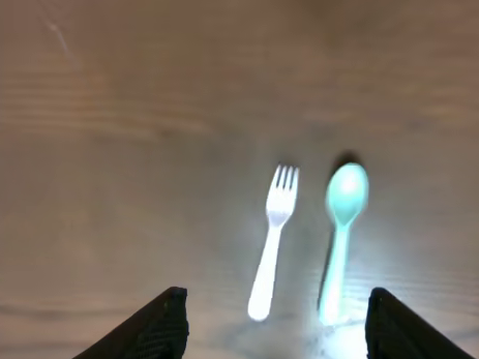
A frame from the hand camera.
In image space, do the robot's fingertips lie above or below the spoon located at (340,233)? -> In the photo, the robot's fingertips are below the spoon located at (340,233).
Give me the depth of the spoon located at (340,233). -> 303 mm, roughly.
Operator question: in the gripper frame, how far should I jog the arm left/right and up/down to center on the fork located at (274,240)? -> To line the gripper up with the fork located at (274,240) in its own frame, it should move 4 mm to the right and 110 mm down.
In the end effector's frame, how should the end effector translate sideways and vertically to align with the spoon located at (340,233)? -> It's 63 mm to the right and 98 mm down.
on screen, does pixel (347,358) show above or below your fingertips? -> Pixel (347,358) appears below the fingertips in the image.
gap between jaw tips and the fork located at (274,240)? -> 218 mm in a straight line.
